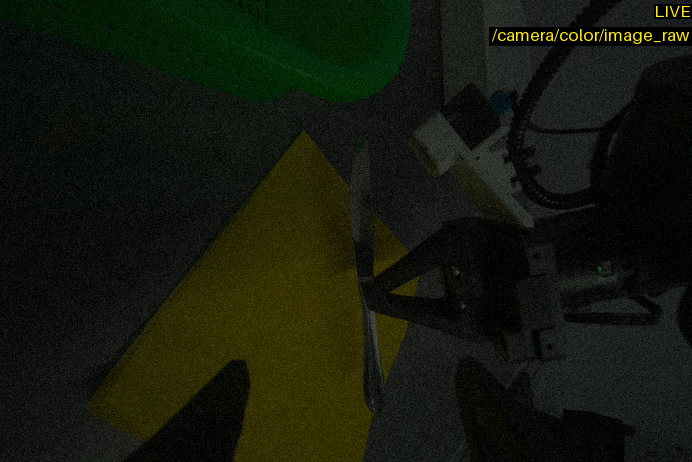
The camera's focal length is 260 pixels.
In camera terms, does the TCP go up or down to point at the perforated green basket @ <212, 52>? up
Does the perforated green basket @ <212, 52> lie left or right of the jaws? left
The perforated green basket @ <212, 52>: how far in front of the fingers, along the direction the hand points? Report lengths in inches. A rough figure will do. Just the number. 2
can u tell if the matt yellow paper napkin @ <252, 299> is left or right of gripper left
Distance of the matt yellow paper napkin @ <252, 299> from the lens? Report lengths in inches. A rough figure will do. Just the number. 7
